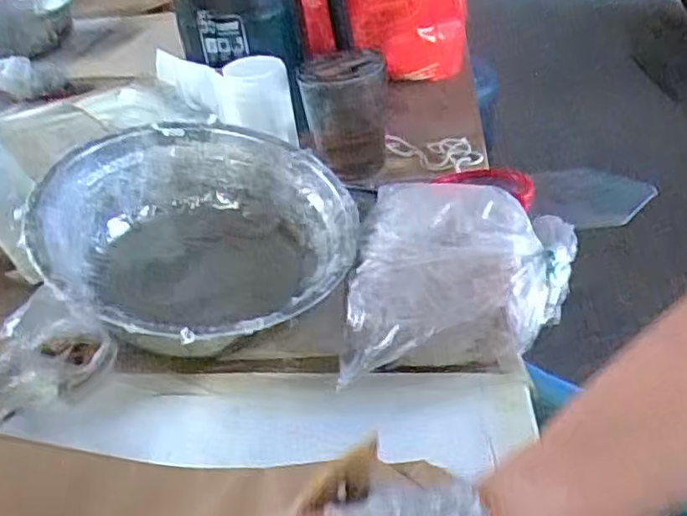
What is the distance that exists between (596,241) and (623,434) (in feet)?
1.015

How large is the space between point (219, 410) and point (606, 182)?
16.39 inches

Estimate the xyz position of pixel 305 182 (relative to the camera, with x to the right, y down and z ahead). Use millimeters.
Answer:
(-32, -63, 557)

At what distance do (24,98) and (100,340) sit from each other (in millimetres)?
614

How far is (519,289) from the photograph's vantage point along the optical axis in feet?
1.447

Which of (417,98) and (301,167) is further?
(417,98)

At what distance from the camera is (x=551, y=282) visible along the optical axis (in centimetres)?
46.6

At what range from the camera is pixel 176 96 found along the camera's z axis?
0.708 meters

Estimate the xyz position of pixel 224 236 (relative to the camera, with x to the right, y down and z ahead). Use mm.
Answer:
(-101, -18, 570)

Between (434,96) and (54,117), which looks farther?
(434,96)

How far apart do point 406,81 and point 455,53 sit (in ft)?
0.316

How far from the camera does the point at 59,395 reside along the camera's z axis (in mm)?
465

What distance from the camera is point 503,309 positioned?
0.434 meters

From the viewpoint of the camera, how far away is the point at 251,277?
54.9 centimetres

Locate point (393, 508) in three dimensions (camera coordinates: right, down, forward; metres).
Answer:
(0.020, 0.101, 0.268)

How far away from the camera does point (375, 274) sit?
459 millimetres

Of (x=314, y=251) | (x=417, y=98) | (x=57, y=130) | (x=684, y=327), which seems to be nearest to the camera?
(x=684, y=327)

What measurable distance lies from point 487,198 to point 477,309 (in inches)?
3.98

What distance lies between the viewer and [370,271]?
1.519 feet

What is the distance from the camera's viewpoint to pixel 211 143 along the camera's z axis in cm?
56.9

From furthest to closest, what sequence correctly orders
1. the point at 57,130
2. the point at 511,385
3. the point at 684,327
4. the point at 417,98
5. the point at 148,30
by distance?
the point at 148,30 → the point at 417,98 → the point at 57,130 → the point at 511,385 → the point at 684,327

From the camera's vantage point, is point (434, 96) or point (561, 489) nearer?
point (561, 489)

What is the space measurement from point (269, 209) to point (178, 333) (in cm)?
19.4
